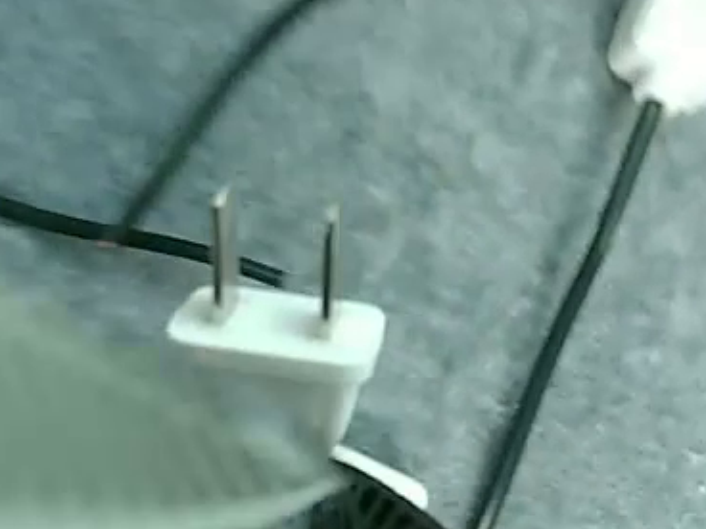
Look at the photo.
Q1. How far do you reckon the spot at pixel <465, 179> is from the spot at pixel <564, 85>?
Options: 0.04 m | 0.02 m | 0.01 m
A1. 0.04 m

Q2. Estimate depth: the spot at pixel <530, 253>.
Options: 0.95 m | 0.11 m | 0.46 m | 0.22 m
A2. 0.22 m

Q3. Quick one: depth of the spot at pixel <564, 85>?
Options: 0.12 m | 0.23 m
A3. 0.23 m

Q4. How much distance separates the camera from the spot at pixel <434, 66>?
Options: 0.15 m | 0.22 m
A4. 0.22 m

